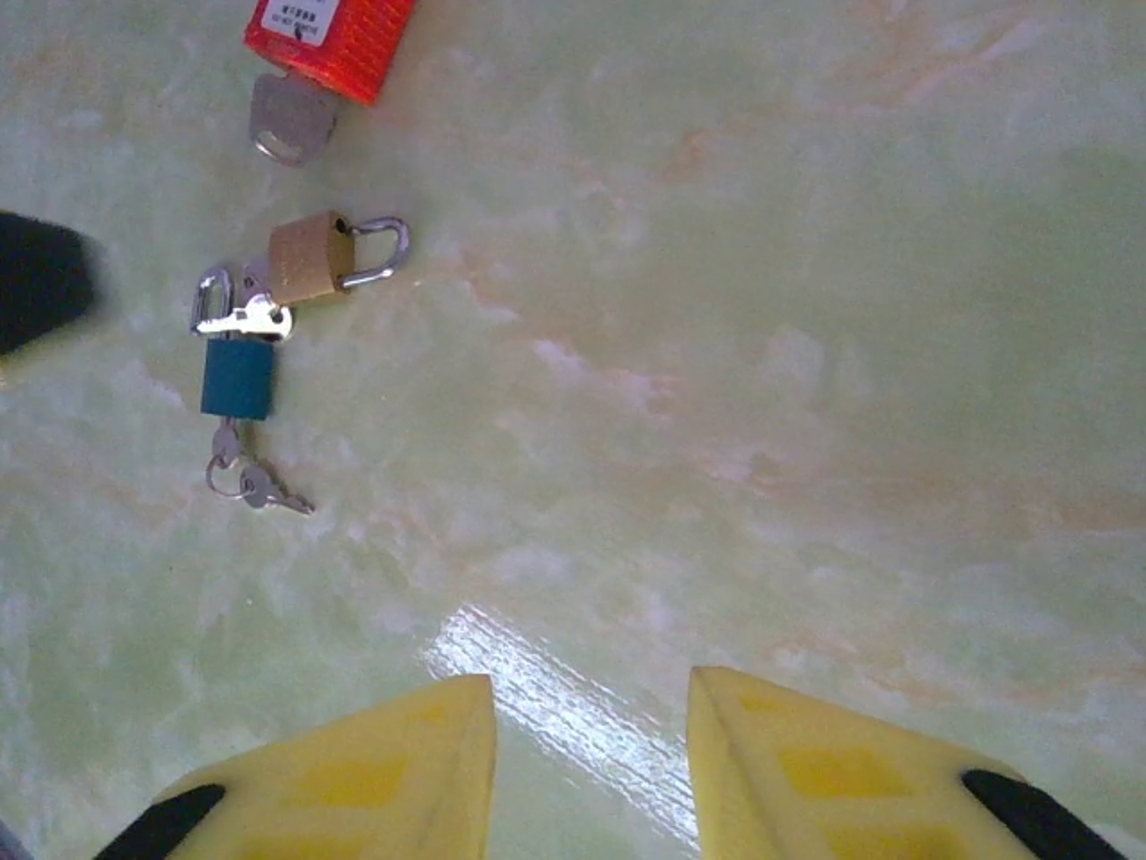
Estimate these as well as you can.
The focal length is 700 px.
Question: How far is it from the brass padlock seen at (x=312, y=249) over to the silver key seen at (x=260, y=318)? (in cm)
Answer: About 3.3 cm.

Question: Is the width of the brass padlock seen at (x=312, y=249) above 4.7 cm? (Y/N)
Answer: N.

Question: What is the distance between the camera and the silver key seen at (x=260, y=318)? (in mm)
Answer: About 219 mm.

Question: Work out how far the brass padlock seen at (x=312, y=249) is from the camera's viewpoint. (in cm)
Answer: About 20.3 cm.

